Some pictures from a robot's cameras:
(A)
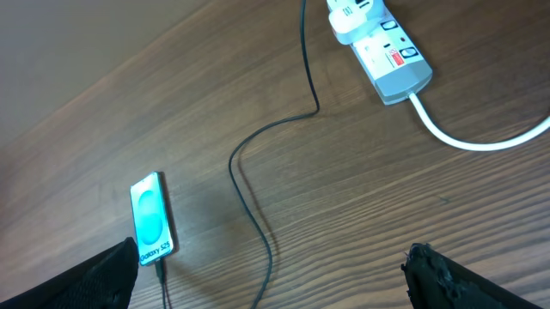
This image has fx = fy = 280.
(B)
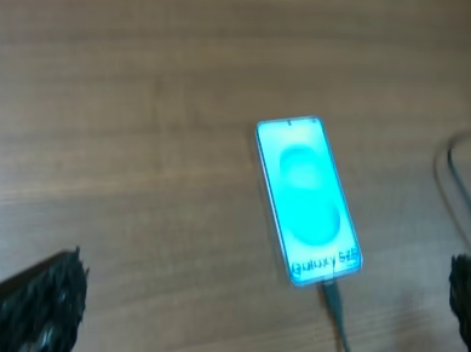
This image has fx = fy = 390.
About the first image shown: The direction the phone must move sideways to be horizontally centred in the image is right.
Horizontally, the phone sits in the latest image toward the right.
